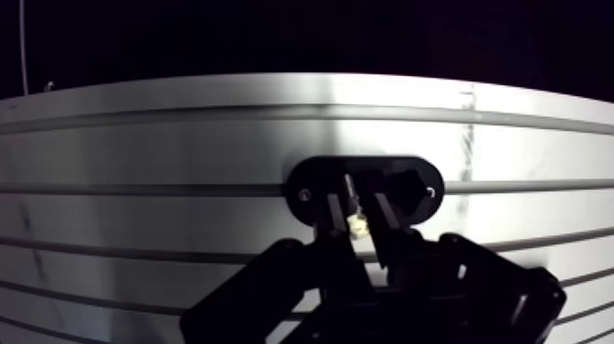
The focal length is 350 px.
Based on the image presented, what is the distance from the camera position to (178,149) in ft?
0.721

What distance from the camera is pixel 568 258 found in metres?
0.246

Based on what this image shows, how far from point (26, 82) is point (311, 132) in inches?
8.77

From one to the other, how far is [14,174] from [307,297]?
25.9 cm

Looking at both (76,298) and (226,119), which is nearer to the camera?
(226,119)

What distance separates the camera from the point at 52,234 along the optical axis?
9.22 inches

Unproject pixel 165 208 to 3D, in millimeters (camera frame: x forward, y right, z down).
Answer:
(230, -88, 22)

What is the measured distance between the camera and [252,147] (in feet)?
0.722

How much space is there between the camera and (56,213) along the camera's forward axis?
23.0 centimetres

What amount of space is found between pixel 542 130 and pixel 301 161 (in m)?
0.186

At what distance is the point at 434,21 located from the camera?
0.202 metres

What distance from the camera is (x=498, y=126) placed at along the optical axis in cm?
21.7

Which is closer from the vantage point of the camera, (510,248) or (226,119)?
(226,119)

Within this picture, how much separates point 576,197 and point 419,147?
0.168 meters

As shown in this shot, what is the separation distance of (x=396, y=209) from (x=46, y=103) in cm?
26.1

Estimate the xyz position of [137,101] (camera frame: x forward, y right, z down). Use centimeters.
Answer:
(21.1, -10.3, -4.9)

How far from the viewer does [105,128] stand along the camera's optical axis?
0.215m

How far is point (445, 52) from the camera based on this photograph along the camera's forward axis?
0.679ft

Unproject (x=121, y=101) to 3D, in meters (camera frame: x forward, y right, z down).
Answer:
(0.211, -0.116, -0.050)

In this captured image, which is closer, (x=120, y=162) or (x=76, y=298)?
(x=120, y=162)

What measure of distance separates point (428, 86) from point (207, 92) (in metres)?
0.142
